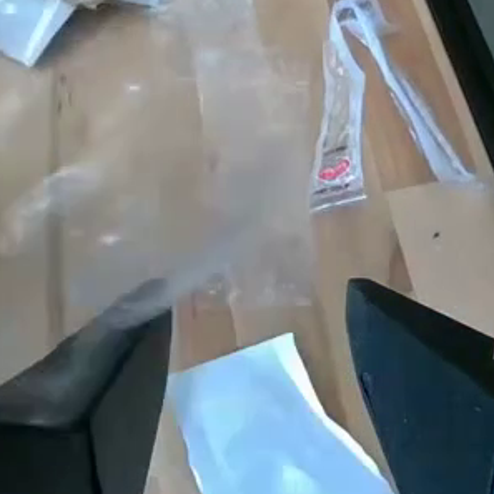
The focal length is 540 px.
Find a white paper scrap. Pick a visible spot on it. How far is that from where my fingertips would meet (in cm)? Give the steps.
Where the fingertips would meet: at (256, 304), depth ≈ 11.0 cm
White paper scrap: at (261, 423), depth ≈ 24.7 cm
Forward = object depth − fingertip depth = 24.7 − 11.0 = 13.7 cm
Right of the fingertips ≈ 1.5 cm
Down from the fingertips ≈ 7.9 cm
Total distance = √(forward² + right² + down²) = √(13.7² + 1.5² + 7.9²) = 15.9 cm
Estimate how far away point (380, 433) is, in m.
0.09
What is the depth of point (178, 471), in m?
0.25
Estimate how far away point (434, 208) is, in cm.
26.4
